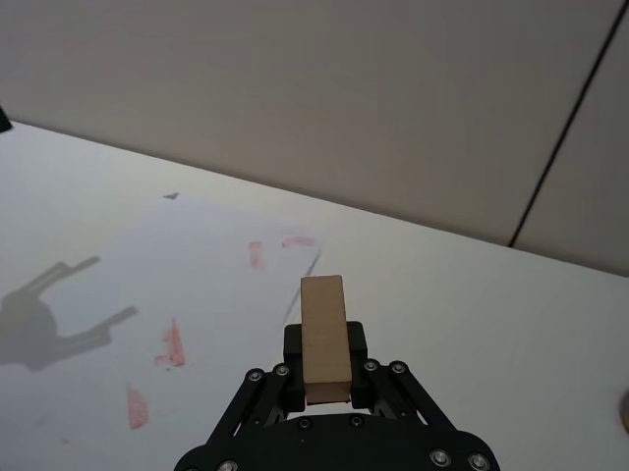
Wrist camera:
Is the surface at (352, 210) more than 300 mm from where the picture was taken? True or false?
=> True
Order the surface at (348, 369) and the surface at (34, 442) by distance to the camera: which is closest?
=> surface at (348, 369)
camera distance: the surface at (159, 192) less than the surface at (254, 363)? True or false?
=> False
